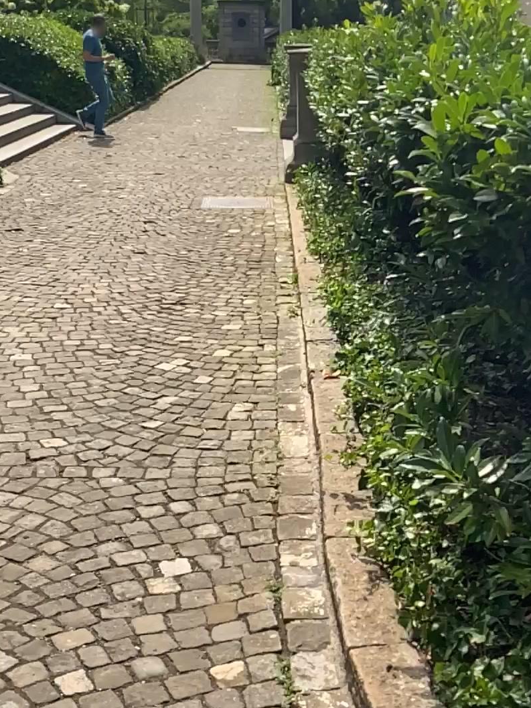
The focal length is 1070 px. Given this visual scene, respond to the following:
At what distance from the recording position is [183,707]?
97.8 inches

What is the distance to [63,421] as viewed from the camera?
427 centimetres

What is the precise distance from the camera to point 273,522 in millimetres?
3425

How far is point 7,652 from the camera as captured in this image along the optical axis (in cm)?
273

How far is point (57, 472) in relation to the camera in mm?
3829

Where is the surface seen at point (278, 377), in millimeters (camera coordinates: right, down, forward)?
(60, 102, 4725)

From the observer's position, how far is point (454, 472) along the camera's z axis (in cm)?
257

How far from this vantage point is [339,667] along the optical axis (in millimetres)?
2583

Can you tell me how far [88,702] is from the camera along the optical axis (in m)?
2.52

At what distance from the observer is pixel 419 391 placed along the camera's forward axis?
2678 mm
